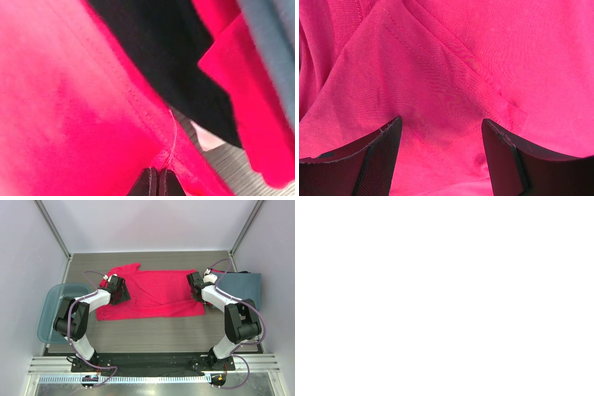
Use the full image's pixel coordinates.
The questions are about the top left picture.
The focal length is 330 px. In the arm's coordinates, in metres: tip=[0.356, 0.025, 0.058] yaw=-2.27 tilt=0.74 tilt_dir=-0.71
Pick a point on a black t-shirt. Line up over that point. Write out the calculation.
Black t-shirt: pixel (139, 16)
Where the gripper would land: (159, 162)
Gap right in the image ≈ -0.010 m
Gap up in the image ≈ 0.073 m
Image right, in the arm's axes = (cos(yaw), sin(yaw)) = (cos(-2.27), sin(-2.27)) = (-0.644, -0.765)
Image up, in the arm's axes = (-sin(yaw), cos(yaw)) = (0.765, -0.644)
Move = gap right × image right + gap up × image up = -0.010 × (-0.644, -0.765) + 0.073 × (0.765, -0.644) = (0.062, -0.039) m
New position = tip + move = (0.356, 0.025) + (0.062, -0.039) = (0.418, -0.014) m
Distance to move = √(0.062² + (-0.039)²) = 0.073 m
Already lined up (within 0.02 m)? 0.073 ≥ 0.02, so no
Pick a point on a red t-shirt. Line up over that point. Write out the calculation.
Red t-shirt: pixel (251, 91)
Where the gripper would land: (159, 162)
Gap right in the image ≈ 0.030 m
Gap up in the image ≈ 0.040 m
Image right, in the arm's axes = (cos(yaw), sin(yaw)) = (cos(-2.27), sin(-2.27)) = (-0.644, -0.765)
Image up, in the arm's axes = (-sin(yaw), cos(yaw)) = (0.765, -0.644)
Move = gap right × image right + gap up × image up = 0.030 × (-0.644, -0.765) + 0.040 × (0.765, -0.644) = (0.011, -0.049) m
New position = tip + move = (0.356, 0.025) + (0.011, -0.049) = (0.367, -0.024) m
Distance to move = √(0.011² + (-0.049)²) = 0.050 m
Already lined up (within 0.02 m)? 0.050 ≥ 0.02, so no
